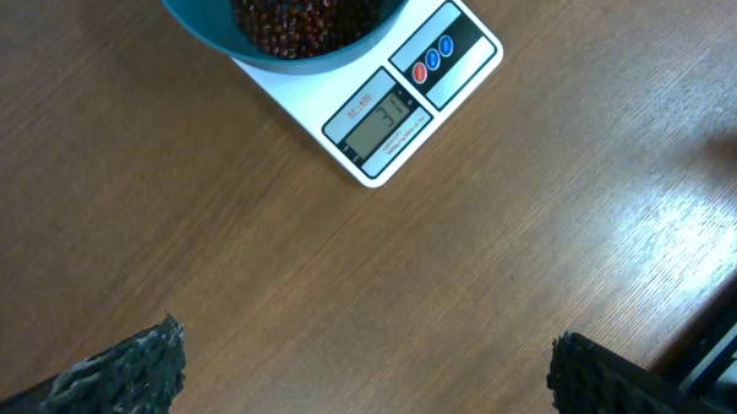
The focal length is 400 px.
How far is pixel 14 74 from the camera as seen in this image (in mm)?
330

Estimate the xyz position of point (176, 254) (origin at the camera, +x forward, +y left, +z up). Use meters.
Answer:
(0.318, 0.153, -0.038)

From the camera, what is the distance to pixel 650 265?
0.310 meters

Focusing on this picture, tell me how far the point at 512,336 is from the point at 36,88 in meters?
0.435

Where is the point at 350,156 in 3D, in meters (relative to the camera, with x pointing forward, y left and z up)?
(0.301, 0.013, 0.038)

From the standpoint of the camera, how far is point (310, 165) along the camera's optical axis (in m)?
0.320

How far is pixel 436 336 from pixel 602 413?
0.238m

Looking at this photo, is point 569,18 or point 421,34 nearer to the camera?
point 421,34

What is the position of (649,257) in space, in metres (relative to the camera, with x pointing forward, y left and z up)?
(0.310, -0.224, -0.040)

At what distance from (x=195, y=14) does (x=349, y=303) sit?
22.6cm

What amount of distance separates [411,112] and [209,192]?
17.2 centimetres

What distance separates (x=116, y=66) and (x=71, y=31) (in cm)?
4.9

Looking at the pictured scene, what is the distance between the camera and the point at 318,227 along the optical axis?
317mm

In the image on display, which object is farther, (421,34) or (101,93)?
(101,93)

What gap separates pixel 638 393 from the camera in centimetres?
6.8

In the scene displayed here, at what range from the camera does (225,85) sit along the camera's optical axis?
0.325 meters

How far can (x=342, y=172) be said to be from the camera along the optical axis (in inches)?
12.56

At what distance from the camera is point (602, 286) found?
31.0 centimetres

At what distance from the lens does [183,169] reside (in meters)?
0.322

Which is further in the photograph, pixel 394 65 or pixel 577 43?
pixel 577 43

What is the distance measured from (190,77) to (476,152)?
0.790 ft
